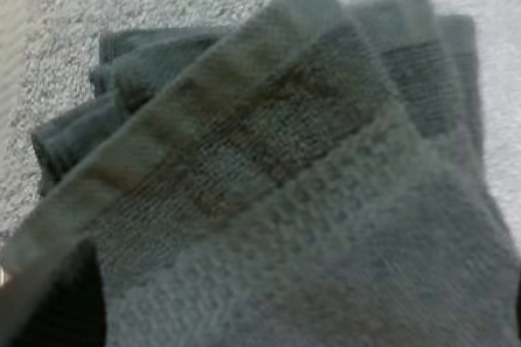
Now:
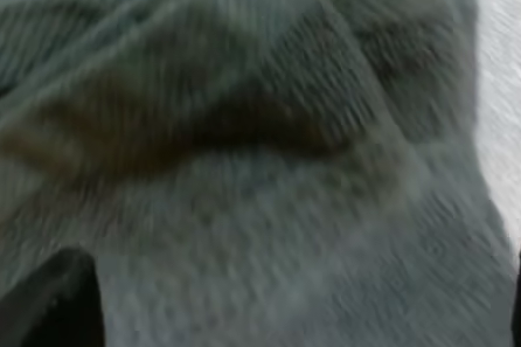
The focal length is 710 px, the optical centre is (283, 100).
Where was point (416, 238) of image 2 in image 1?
[418, 173]
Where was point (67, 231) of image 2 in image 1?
[211, 159]
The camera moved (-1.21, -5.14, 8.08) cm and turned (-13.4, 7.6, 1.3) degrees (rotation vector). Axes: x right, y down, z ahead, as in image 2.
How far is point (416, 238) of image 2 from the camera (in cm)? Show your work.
Match in image 1: (418, 173)
Lens distortion: small
Corrected for the turn = (418, 173) rotated by (13.4, -7.6, -1.3) degrees = (322, 4)
Disparity in y = 4 − 238 = -234 px
Pixels from centre = 4 − 100 = -96 px
Depth = (focal length × move down − pixels from centre × move ahead) / disparity = (710 × (-5.14) − (-96) × 8.08) / (-234) = (-3649.4 − (-775.68)) / (-234) = -2873.72 / (-234) = 12.3 cm
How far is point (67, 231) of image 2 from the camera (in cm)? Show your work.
Match in image 1: (211, 159)
Lens distortion: small
Corrected for the turn = (211, 159) rotated by (13.4, -7.6, -1.3) degrees = (112, -6)
Disparity in y = -6 − 231 = -237 px
Pixels from centre = -6 − 100 = -106 px
Depth = (focal length × move down − pixels from centre × move ahead) / disparity = (710 × (-5.14) − (-106) × 8.08) / (-237) = (-3649.4 − (-856.48)) / (-237) = -2792.92 / (-237) = 11.8 cm
